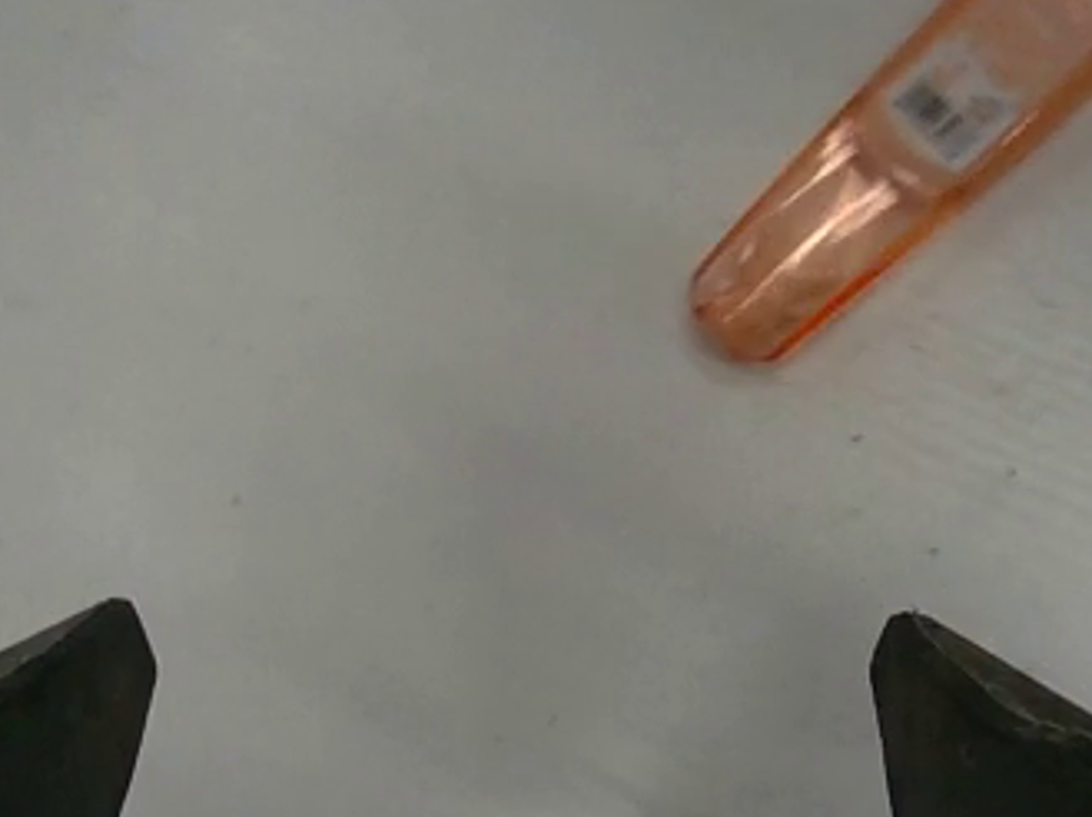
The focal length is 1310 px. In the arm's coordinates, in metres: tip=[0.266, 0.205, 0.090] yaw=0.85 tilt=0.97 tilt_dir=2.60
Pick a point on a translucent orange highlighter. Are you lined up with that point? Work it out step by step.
Translucent orange highlighter: pixel (1060, 8)
Where the gripper would land if lowered straight down: (633, 625)
Error right in the picture ≈ 0.068 m
Error up in the picture ≈ 0.095 m
Picture right, in the arm's axes = (cos(yaw), sin(yaw)) = (cos(0.85), sin(0.85)) = (0.660, 0.751)
Picture up, in the arm's axes = (-sin(yaw), cos(yaw)) = (-0.751, 0.660)
Move = error right × picture right + error up × picture up = 0.068 × (0.660, 0.751) + 0.095 × (-0.751, 0.660) = (-0.026, 0.114) m
Goal = tip + move = (0.266, 0.205) + (-0.026, 0.114) = (0.240, 0.319) m
Distance to move = √((-0.026)² + 0.114²) = 0.117 m
Lined up (within 0.02 m)? 0.117 ≥ 0.02, so no
